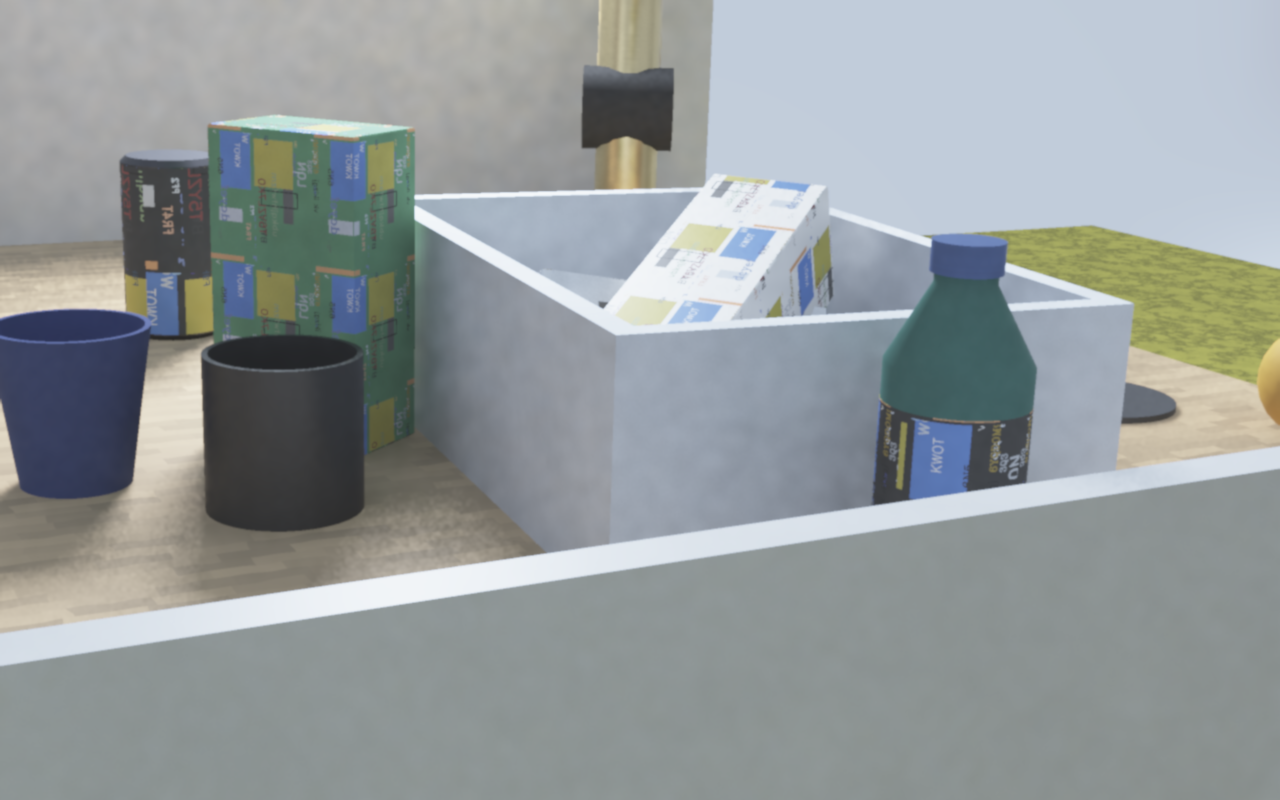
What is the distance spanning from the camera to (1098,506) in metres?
0.575

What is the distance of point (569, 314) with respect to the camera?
762 mm

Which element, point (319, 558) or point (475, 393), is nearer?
point (319, 558)

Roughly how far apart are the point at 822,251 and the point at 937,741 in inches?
17.95

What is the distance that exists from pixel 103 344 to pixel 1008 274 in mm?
445

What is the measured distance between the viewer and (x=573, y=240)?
1.093 m

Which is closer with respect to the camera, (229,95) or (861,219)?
(861,219)

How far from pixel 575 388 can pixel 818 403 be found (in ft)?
0.346

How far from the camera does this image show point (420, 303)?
977mm

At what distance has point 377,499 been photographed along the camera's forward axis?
34.54 inches

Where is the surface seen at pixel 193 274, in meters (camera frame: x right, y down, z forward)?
(-0.300, -0.084, 1.179)

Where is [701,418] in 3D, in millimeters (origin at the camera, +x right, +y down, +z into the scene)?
(26, 8, 739)

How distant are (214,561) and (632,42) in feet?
2.898

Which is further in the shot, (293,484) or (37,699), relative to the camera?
(293,484)

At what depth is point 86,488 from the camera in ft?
2.828

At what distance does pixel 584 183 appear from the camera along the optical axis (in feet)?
5.736

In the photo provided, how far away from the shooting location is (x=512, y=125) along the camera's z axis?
66.79 inches
